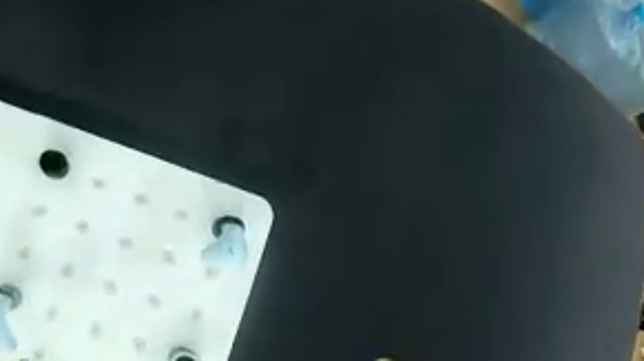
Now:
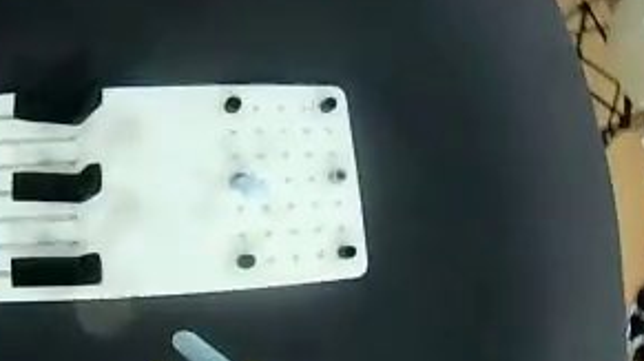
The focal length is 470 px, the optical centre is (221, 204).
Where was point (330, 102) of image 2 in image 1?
[232, 225]
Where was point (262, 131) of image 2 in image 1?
[88, 229]
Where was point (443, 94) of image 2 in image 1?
[448, 267]
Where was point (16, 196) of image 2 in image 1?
out of view
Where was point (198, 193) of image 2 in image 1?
out of view
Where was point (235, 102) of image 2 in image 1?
[58, 161]
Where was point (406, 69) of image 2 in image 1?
[405, 207]
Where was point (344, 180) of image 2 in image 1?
out of view
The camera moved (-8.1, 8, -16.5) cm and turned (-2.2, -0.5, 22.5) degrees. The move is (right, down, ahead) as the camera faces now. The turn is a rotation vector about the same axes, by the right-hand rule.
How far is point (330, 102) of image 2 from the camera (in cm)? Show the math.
Same point in image 1: (232, 225)
Lens distortion: small
With the camera's turn undone = (232, 225) rotated by (2.2, 0.5, -22.5) degrees = (240, 201)
Disparity in y = 201 − 102 = 99 px
Pixels from centre = 201 − 204 = -3 px
Depth = (focal length × move down − pixels from centre × move ahead) / disparity = (470 × 8 − (-3) × (-16.5)) / 99 = (3760 − 49.5) / 99 = 3710.5 / 99 = 37.5 cm
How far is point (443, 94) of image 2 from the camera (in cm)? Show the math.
Same point in image 1: (448, 267)
Lens distortion: too large to triangulate
Depth ≈ 40.3 cm
